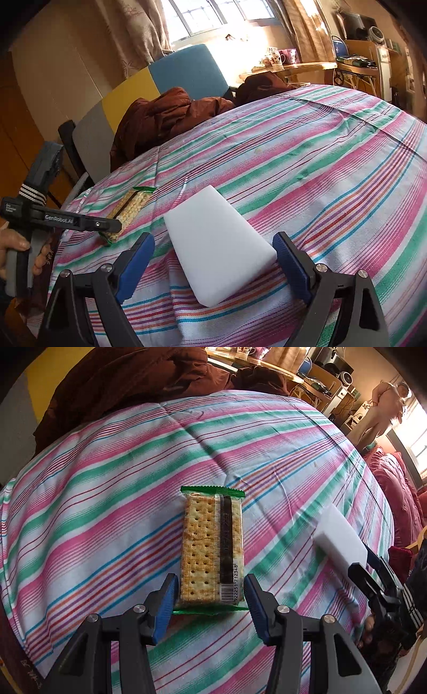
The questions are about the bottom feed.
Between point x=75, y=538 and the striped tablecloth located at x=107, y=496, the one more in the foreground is point x=75, y=538.
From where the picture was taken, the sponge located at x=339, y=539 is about 6 inches away.
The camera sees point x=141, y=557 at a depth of 5 inches.
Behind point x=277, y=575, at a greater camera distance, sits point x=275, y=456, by 2 inches.
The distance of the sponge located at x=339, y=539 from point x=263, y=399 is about 14 inches.
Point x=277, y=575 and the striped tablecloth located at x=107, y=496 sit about 7 inches from each other.
